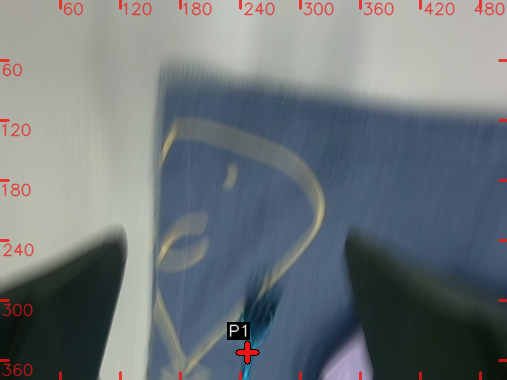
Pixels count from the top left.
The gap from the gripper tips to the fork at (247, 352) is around 6.8 in.
